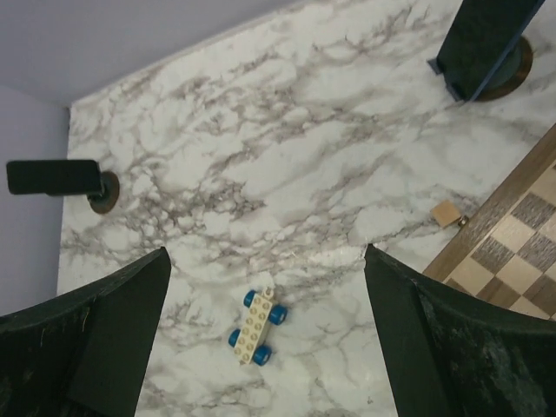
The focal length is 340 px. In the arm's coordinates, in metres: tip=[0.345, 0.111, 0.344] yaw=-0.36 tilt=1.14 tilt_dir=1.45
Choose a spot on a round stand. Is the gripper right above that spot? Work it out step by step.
Round stand: pixel (512, 73)
Going straight down, the gripper lands at: (397, 272)
Error right in the picture ≈ 0.153 m
Error up in the picture ≈ 0.224 m
Picture right, in the arm's axes = (cos(yaw), sin(yaw)) = (cos(-0.36), sin(-0.36)) = (0.936, -0.352)
Picture up, in the arm's axes = (-sin(yaw), cos(yaw)) = (0.352, 0.936)
Move = error right * picture right + error up * picture up = 0.153 * (0.936, -0.352) + 0.224 * (0.352, 0.936) = (0.222, 0.156) m
Goal = tip + move = (0.345, 0.111) + (0.222, 0.156) = (0.567, 0.267) m
Distance to move = sqrt(0.222^2 + 0.156^2) = 0.271 m
Lined up (within 0.02 m)? 0.271 >= 0.02, so no
